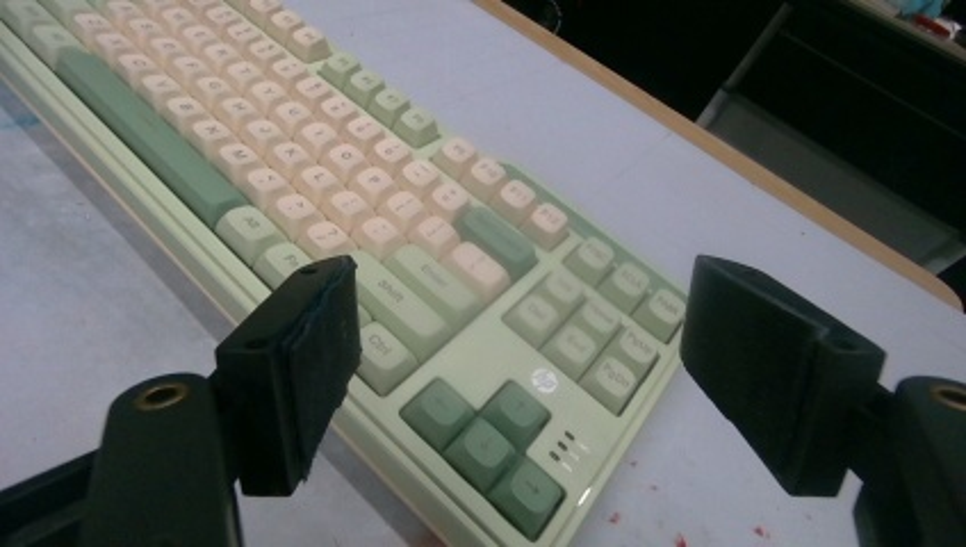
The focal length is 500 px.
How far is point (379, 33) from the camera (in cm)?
38.6
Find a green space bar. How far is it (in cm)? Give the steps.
Pixel: (162, 149)
Edge pixels: (132, 150), (163, 119)
Apparent size = sqrt((163 - 132)^2 + (150 - 119)^2) = 44 px
Real size ≈ 1.8 cm
Distance from the camera = focal length * real size / apparent size = 500 * 1.8 / 44 = 20.5 cm
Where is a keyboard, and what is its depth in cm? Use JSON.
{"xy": [272, 160], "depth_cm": 21.5}
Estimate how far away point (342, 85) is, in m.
0.26
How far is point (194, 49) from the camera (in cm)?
25.1
